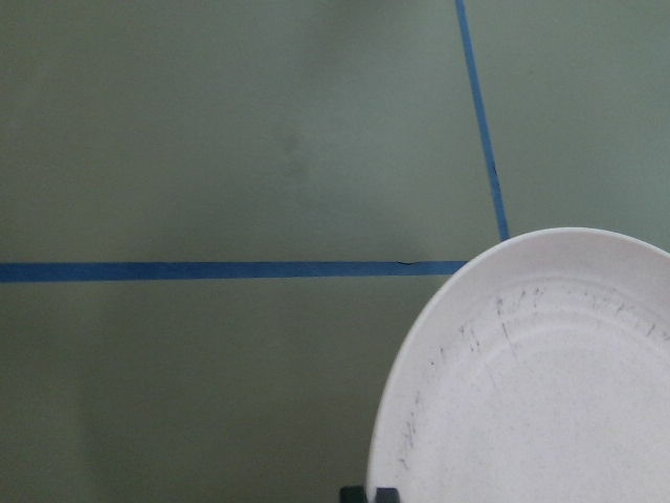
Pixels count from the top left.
(1) Let me know the depth of the spot at pixel (438, 55). I need it in centimetres. Tell me briefly.
Solution: Roughly 40.3 cm from the viewpoint.
(2) Let me know the depth of the spot at pixel (414, 454). I need it in centimetres. Tell me briefly.
Solution: Roughly 19.0 cm from the viewpoint.
(3) Let me know the depth of the spot at pixel (375, 379). I need it in centimetres. Tell me briefly.
Solution: Roughly 30.8 cm from the viewpoint.
